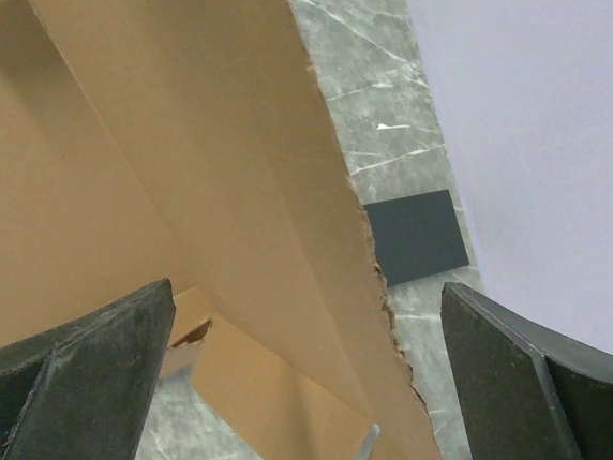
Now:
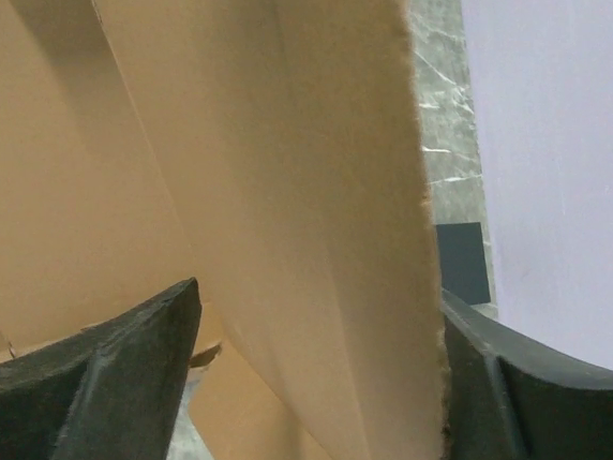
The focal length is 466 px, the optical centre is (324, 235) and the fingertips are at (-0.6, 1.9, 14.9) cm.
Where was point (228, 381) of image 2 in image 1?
[224, 347]
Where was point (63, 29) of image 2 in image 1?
[13, 45]
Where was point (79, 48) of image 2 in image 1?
[31, 60]
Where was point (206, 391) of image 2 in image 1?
[204, 360]
